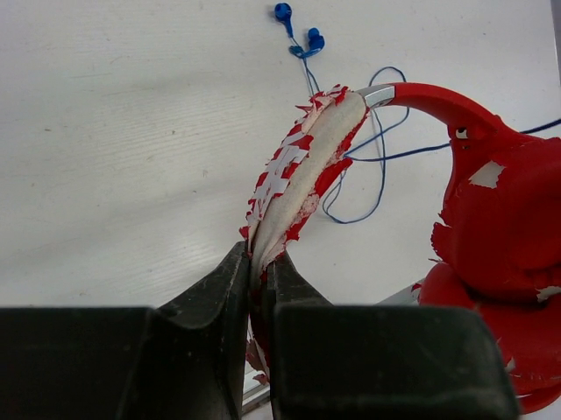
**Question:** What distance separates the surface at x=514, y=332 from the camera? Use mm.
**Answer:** About 151 millimeters.

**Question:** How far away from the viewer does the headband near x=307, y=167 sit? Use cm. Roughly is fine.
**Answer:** The camera is 12 centimeters from the headband near x=307, y=167.

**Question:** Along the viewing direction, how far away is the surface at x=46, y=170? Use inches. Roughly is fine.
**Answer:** I'd estimate 10 inches.

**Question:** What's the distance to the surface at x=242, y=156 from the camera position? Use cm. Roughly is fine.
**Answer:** 33 centimeters, roughly.

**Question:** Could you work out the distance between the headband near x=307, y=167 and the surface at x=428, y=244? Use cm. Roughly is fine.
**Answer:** About 39 centimeters.

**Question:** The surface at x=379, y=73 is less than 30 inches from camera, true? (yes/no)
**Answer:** Yes

